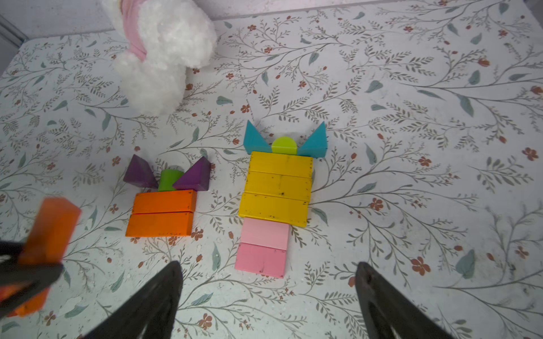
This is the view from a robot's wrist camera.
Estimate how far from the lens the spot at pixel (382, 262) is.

227 mm

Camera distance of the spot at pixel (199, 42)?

255 mm

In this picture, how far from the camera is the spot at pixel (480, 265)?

214 mm

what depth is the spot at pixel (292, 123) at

310 mm

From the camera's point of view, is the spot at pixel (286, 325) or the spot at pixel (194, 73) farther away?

the spot at pixel (194, 73)

